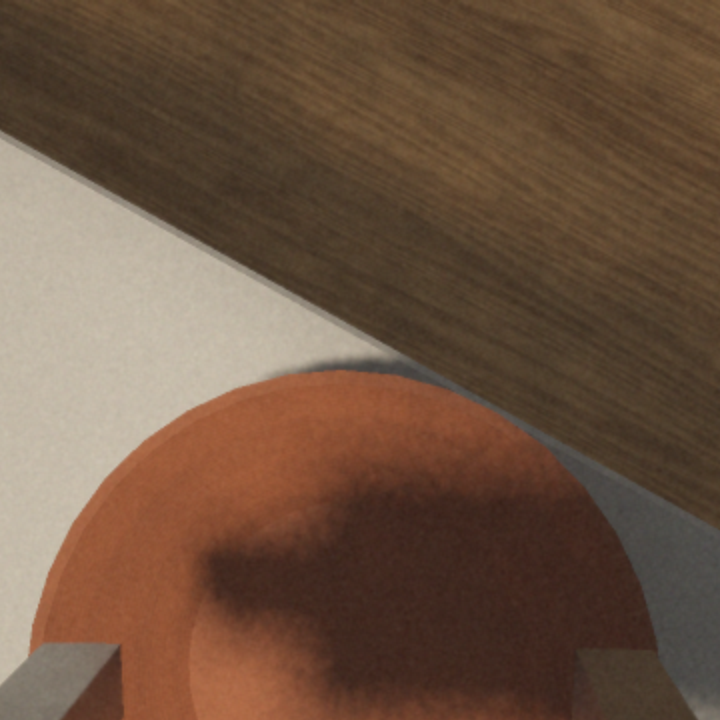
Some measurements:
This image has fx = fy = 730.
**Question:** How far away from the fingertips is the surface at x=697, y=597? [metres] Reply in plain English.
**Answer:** The surface at x=697, y=597 lies roughly 0.093 m from the fingertips.

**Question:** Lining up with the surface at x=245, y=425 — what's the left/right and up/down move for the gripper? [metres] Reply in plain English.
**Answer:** For a straight-on approach to the surface at x=245, y=425, shift the end effector 0.027 m to the left and 0.038 m up.

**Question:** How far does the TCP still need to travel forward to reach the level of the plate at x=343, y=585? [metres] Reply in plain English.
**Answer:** The remaining forward travel before the fingers are even with the plate is 0.047 m.

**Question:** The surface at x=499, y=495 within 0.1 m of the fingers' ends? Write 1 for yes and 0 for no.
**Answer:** 1

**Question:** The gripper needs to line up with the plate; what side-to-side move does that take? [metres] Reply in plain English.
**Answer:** Taken left-right from the claw, the plate is located 0.006 m to the left.

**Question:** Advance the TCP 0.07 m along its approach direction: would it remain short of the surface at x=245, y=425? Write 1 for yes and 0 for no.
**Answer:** 0

